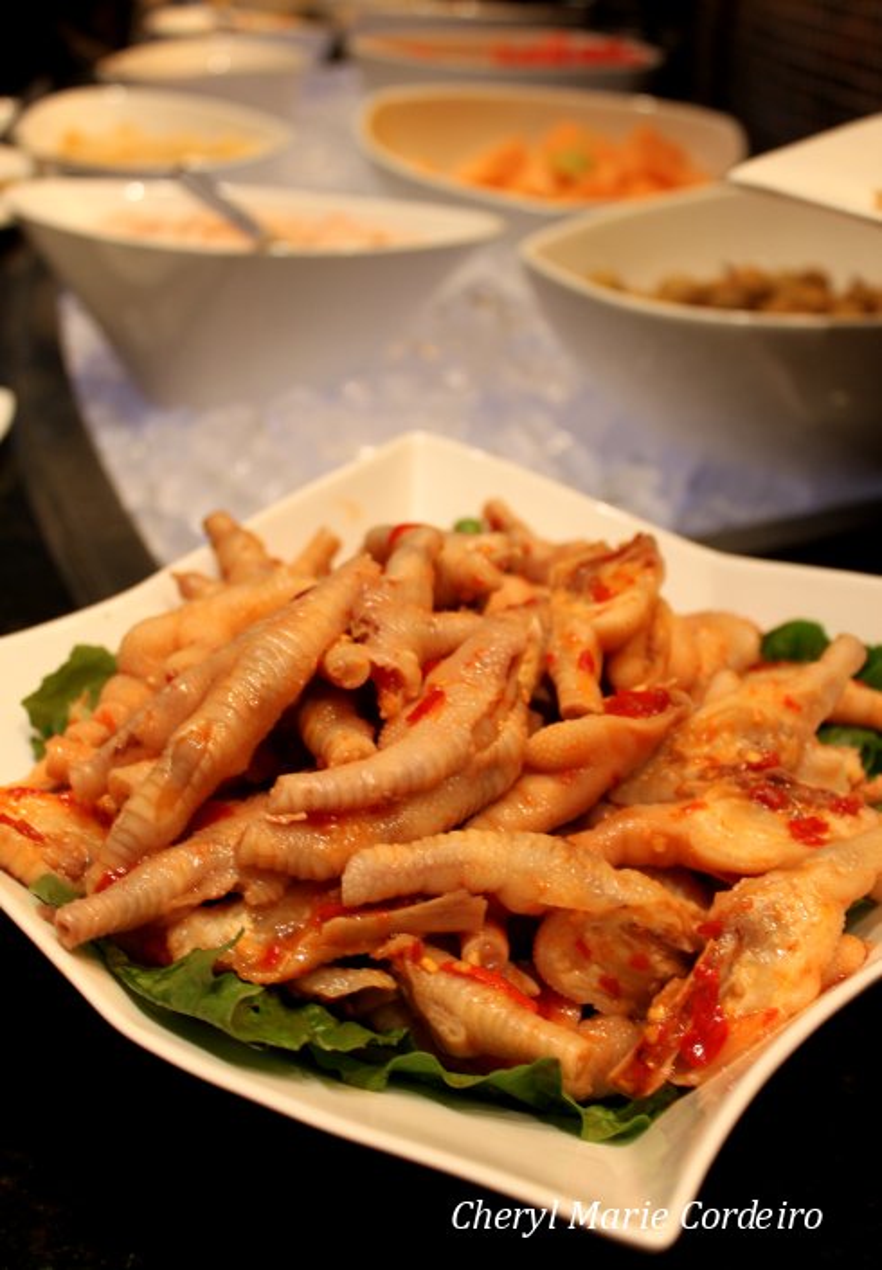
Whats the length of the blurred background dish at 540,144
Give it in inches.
Around 9.8 inches
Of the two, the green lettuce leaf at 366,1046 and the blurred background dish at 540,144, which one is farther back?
The blurred background dish
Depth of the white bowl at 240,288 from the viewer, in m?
Around 1.034 metres
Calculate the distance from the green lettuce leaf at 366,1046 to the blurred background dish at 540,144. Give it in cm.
Around 85.6 centimetres
